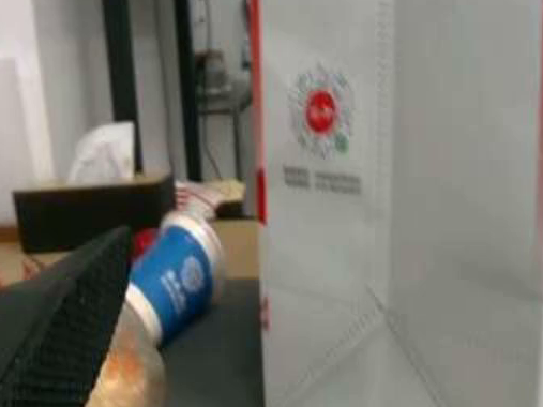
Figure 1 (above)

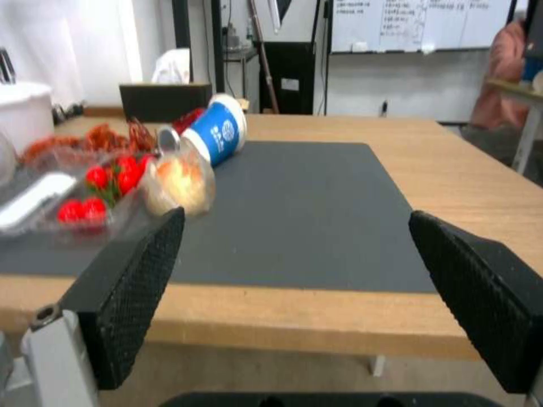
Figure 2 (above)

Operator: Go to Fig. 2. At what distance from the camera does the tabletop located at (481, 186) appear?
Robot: Looks like 0.395 metres.
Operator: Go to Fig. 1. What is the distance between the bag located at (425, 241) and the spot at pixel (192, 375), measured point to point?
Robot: They're about 0.258 metres apart.
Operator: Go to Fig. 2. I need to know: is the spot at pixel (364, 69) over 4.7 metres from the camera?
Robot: No
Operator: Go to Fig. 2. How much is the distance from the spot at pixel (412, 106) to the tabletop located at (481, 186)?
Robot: They're about 2.728 metres apart.
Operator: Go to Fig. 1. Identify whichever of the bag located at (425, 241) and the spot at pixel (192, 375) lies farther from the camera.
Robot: The spot at pixel (192, 375) is deeper.
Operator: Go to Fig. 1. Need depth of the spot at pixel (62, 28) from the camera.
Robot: Looks like 0.918 metres.
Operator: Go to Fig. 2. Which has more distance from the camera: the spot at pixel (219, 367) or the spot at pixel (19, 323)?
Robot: The spot at pixel (219, 367) is further away.
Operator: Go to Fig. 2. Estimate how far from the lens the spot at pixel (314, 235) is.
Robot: Close to 0.309 metres.
